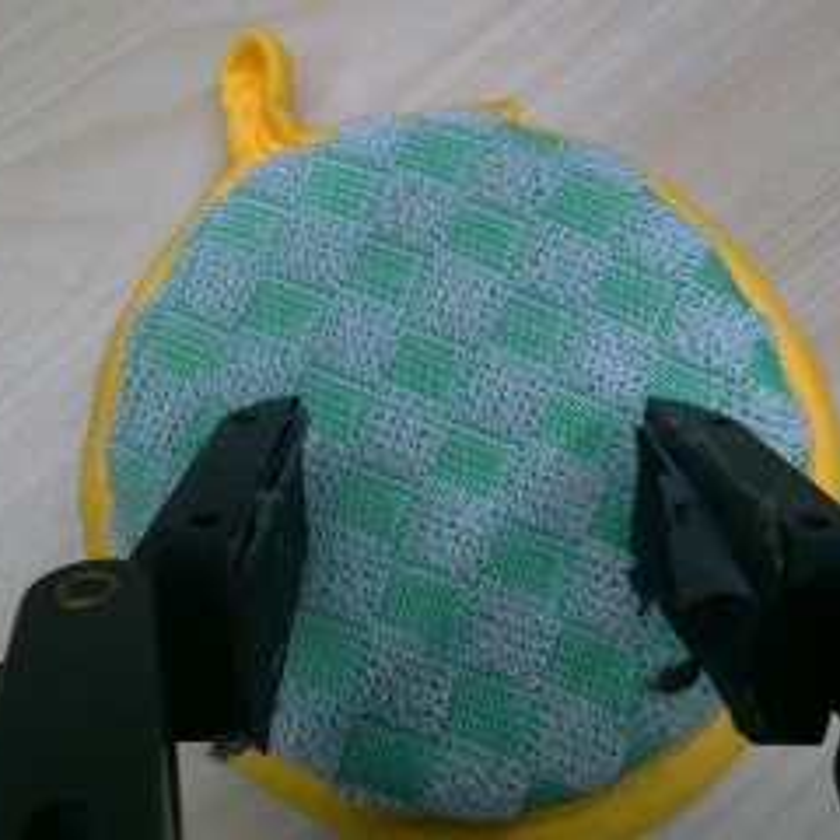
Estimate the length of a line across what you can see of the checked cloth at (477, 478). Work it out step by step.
Actual size ≈ 10.6 cm
Endpoints: (241, 180), (684, 740)
Size in pixels = √((684 − 241)² + (740 − 180)²) = 714 px
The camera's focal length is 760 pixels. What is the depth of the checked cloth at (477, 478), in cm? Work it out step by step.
Depth = focal length × actual size / size in pixels = 760 × 10.6 / 714 = 11.3 cm
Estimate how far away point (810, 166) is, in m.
0.152
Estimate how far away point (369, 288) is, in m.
0.117
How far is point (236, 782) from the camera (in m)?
0.128
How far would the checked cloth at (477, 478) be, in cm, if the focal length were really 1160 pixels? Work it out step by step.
Depth = focal length × actual size / size in pixels = 1160 × 10.6 / 714 = 17.2 cm
